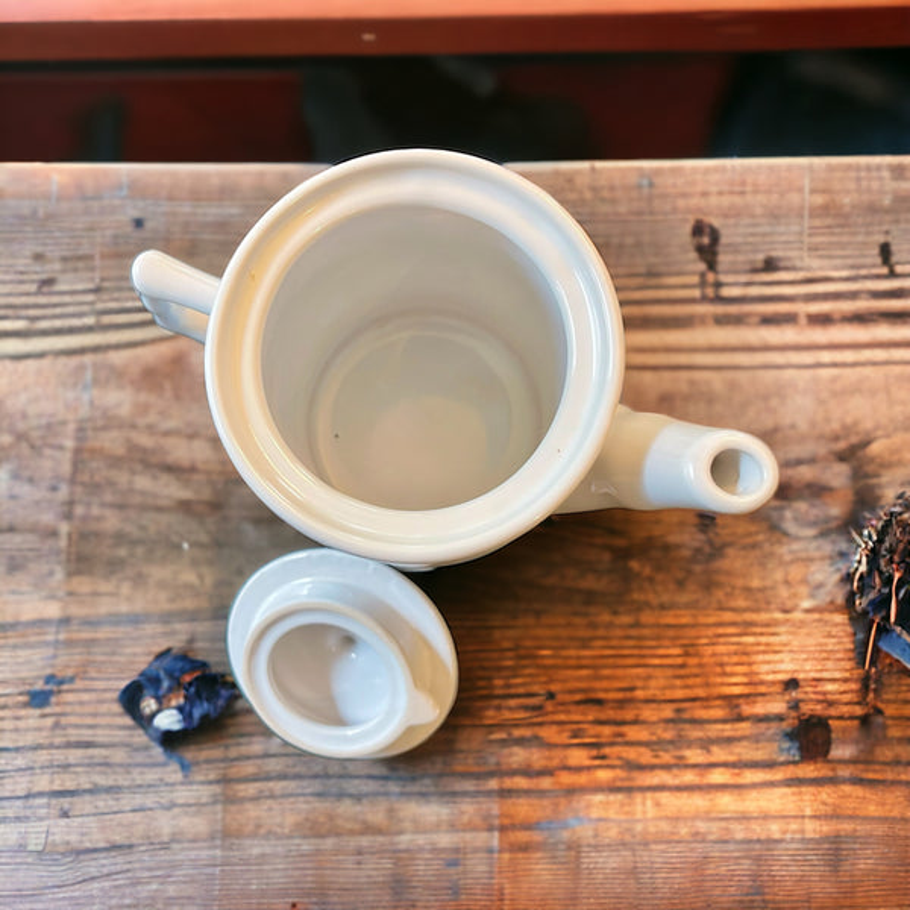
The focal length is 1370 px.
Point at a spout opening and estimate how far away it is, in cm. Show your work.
Location: (739, 472)
Opposite edges: (712, 458), (765, 486)
Size in the image = sqrt((765 - 712)^2 + (486 - 458)^2) = 60 px
Actual size ≈ 1.6 cm
Depth = focal length * actual size / size in the image = 1370 * 1.6 / 60 = 36.5 cm
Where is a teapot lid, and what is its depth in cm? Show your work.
Location: (342, 654)
Opposite edges: (238, 596), (445, 715)
Size in the image = sqrt((445 - 238)^2 + (715 - 596)^2) = 239 px
Actual size ≈ 7.3 cm
Depth = focal length * actual size / size in the image = 1370 * 7.3 / 239 = 41.8 cm
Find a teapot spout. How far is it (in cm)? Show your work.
Location: (675, 467)
Opposite edges: (592, 467), (777, 467)
Size in the image = 777 - 592 = 185 px
Actual size ≈ 5.1 cm
Depth = focal length * actual size / size in the image = 1370 * 5.1 / 185 = 37.8 cm
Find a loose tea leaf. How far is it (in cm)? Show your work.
Location: (176, 698)
Opposite edges: (132, 718), (226, 675)
Size in the image = sqrt((226 - 132)^2 + (718 - 675)^2) = 103 px
Actual size ≈ 3.3 cm
Depth = focal length * actual size / size in the image = 1370 * 3.3 / 103 = 43.9 cm
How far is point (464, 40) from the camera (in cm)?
53.6
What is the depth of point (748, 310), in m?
0.466
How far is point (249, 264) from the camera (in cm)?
37.6
